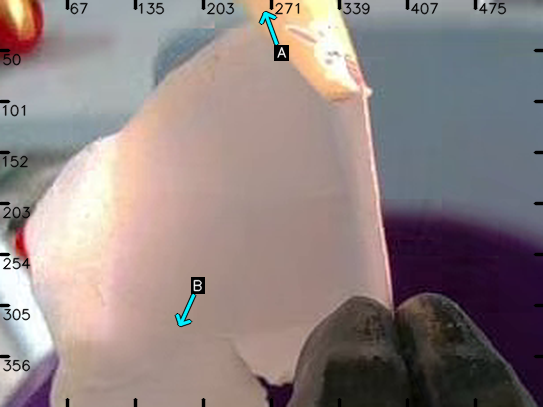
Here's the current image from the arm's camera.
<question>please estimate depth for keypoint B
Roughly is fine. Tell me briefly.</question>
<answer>Estimated at 15 cm.</answer>
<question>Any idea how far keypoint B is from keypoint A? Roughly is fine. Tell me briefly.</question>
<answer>I get 7 cm.</answer>
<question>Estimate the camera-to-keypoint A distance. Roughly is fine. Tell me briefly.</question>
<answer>It's about 12 cm away.</answer>
